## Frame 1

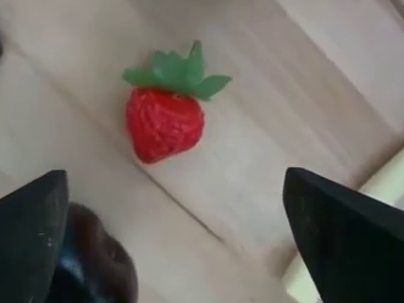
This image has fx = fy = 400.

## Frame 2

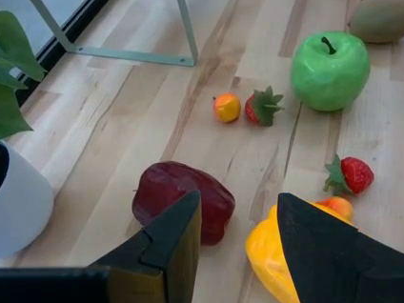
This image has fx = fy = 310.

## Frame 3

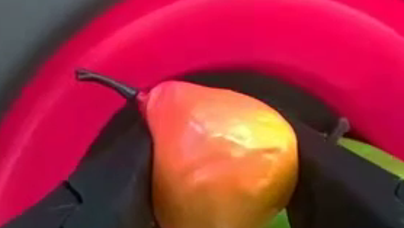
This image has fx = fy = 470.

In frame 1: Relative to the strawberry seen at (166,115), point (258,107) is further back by 4 centimetres.
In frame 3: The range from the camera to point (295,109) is 19 centimetres.
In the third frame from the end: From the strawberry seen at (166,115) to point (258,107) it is 5 centimetres.
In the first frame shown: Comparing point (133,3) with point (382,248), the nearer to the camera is point (382,248).
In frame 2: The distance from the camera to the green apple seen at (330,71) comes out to 28 centimetres.
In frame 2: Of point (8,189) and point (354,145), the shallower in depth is point (8,189).
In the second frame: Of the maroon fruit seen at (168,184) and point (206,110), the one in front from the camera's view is the maroon fruit seen at (168,184).
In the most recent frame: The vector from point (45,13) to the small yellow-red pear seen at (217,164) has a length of 5 centimetres.
